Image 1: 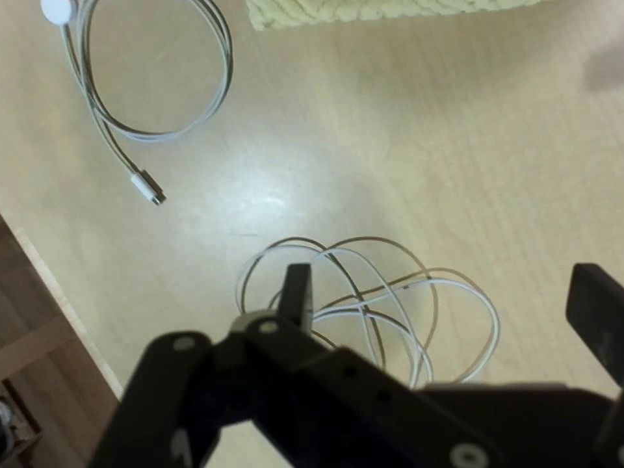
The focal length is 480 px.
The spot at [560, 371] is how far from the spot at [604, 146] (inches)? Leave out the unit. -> 7.0
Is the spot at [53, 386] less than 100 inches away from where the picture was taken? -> yes
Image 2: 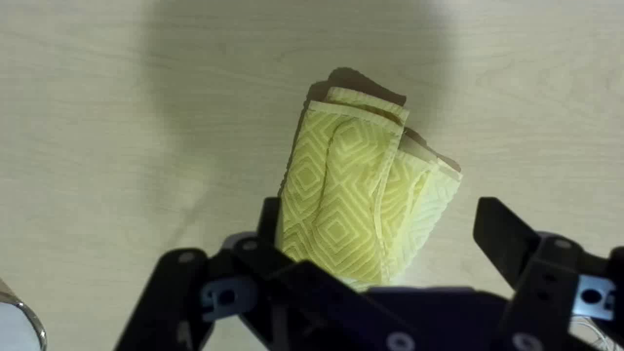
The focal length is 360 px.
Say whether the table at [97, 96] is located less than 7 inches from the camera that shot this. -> no
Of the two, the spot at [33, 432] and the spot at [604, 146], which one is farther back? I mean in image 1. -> spot at [33, 432]
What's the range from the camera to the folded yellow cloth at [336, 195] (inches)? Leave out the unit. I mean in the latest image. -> 16.4
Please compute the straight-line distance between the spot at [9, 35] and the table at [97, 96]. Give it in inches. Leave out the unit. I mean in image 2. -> 4.8
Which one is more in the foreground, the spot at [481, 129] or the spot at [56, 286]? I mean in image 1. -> spot at [481, 129]
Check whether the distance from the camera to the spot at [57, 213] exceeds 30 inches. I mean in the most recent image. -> no
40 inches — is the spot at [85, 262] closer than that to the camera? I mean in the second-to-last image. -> yes
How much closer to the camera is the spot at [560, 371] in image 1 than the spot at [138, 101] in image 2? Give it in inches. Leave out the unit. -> 3.2
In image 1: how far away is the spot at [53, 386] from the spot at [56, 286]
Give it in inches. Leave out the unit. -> 57.7
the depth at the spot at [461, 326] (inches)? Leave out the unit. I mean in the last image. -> 3.3
